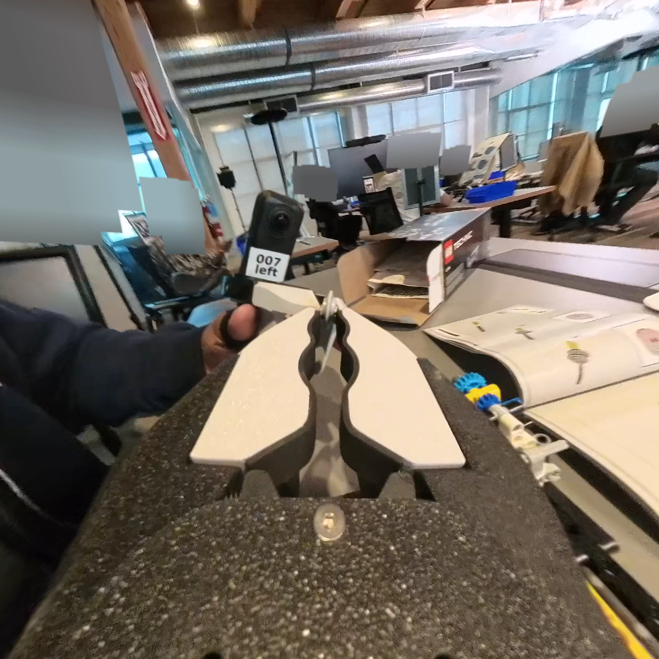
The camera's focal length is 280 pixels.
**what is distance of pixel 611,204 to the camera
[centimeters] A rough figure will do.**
Approx. 308 centimeters

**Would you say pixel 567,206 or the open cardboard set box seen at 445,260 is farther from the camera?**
Pixel 567,206

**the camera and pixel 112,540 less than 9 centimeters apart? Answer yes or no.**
Yes

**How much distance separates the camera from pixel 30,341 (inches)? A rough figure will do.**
Approx. 11 inches

